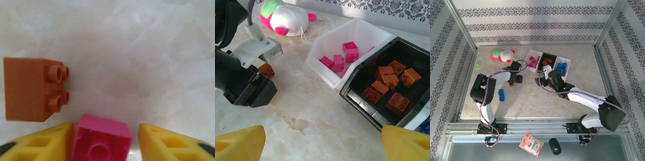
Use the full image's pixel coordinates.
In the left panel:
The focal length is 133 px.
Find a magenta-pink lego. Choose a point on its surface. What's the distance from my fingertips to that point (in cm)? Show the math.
Where the fingertips would meet: pixel (106, 129), depth: about 9.4 cm
Magenta-pink lego: pixel (102, 141), depth: about 7.6 cm
Forward = object depth - fingertip depth = 7.6 - 9.4 = -1.8 cm
Right of the fingertips: about -0.2 cm
Down from the fingertips: about 0.0 cm
Distance = sqrt(forward^2 + right^2 + down^2) = sqrt((-1.8)^2 + (-0.2)^2 + 0.0^2) = 1.8 cm
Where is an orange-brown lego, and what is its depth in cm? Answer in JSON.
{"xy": [30, 89], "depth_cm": 6.3}
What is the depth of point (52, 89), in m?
0.07
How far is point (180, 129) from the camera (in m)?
0.10
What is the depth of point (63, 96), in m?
0.08
